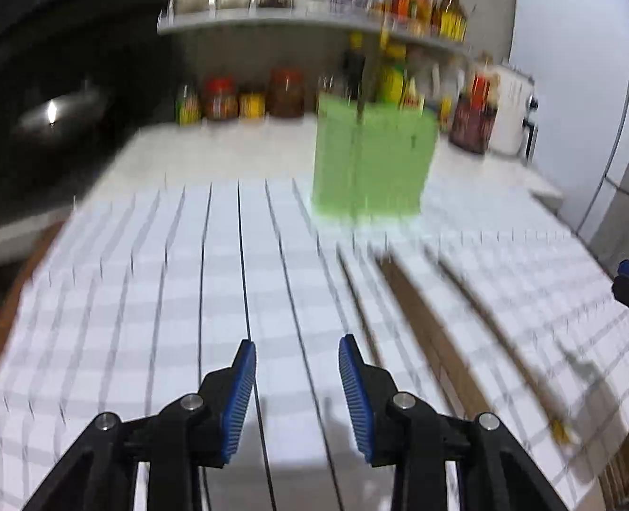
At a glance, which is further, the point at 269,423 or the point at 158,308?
the point at 158,308

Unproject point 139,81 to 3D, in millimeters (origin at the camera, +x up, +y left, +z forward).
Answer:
(475, 448, 565)

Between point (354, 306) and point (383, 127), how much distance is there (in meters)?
0.19

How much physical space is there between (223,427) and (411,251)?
294 mm

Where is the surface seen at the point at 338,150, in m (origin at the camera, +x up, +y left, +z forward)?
(0.114, -0.027, 0.301)

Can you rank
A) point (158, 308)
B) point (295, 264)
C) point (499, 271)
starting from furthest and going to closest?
point (499, 271), point (295, 264), point (158, 308)

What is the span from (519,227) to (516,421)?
1.152ft

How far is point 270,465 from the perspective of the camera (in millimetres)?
145

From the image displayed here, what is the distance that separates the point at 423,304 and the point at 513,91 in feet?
2.59

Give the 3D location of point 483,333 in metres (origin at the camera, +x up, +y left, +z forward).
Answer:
(-0.071, -0.164, 0.239)

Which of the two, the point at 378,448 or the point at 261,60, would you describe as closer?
the point at 378,448

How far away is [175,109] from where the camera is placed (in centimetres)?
62.9

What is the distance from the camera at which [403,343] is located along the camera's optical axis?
227 millimetres

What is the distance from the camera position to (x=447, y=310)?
0.26 m

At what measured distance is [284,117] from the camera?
0.69m

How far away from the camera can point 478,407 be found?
0.18 meters

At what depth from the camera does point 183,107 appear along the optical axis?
2.022ft

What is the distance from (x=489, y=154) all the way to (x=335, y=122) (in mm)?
708

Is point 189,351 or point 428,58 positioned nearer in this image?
point 189,351

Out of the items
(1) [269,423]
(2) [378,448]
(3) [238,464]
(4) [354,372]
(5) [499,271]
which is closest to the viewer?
(2) [378,448]

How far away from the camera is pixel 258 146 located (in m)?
0.55

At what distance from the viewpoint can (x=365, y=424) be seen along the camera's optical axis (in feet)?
0.23

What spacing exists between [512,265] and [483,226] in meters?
0.08
